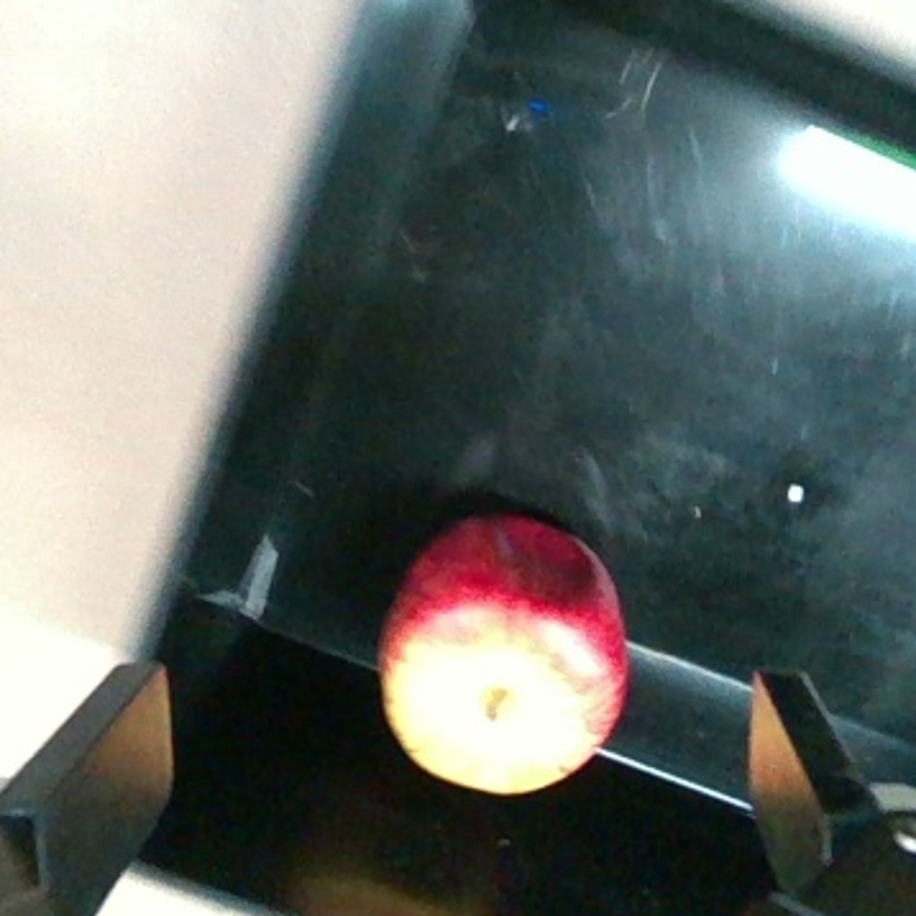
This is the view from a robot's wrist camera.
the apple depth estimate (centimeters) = 24.8
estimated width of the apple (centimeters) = 6.4
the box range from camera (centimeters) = 29.0
